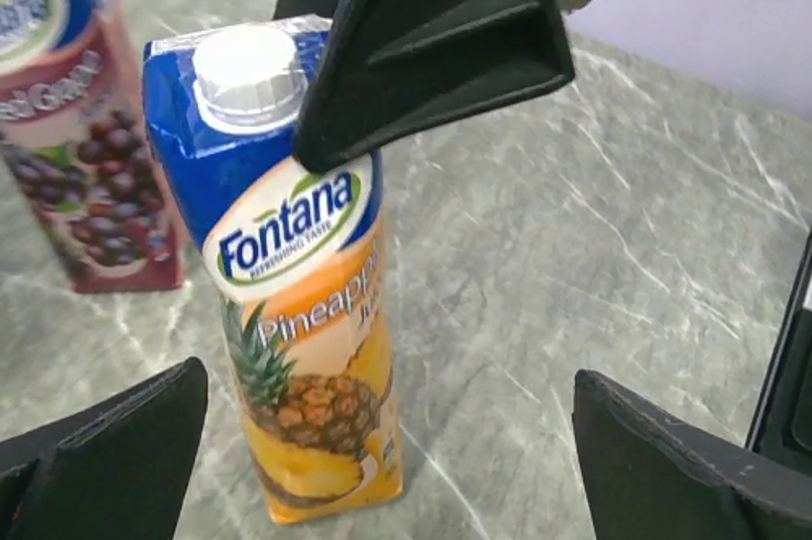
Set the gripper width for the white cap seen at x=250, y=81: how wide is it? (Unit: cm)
2.8 cm
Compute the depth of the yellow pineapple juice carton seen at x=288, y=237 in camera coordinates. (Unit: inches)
7.8 in
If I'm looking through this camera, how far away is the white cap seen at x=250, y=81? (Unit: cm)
16.8 cm
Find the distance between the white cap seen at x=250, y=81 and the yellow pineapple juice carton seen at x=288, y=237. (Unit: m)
0.049 m
